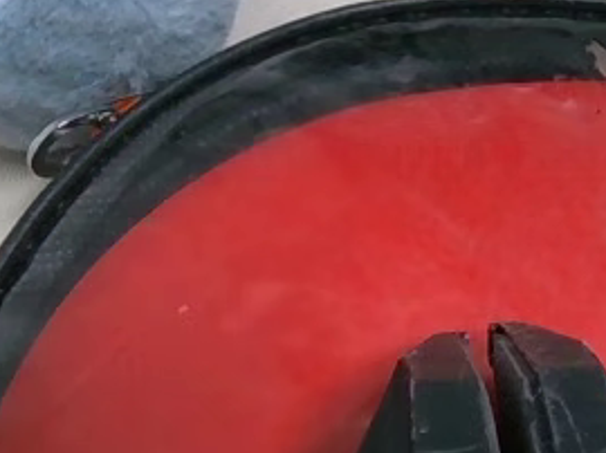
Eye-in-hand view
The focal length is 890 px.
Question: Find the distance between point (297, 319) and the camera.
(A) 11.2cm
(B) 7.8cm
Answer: (A) 11.2cm

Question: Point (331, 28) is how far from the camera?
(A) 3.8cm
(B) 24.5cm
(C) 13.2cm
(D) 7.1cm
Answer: (C) 13.2cm

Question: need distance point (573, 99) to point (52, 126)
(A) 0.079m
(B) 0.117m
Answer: (A) 0.079m

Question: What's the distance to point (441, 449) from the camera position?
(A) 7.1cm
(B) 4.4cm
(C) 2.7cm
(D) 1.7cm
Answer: (A) 7.1cm

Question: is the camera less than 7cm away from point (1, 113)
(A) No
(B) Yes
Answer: (A) No

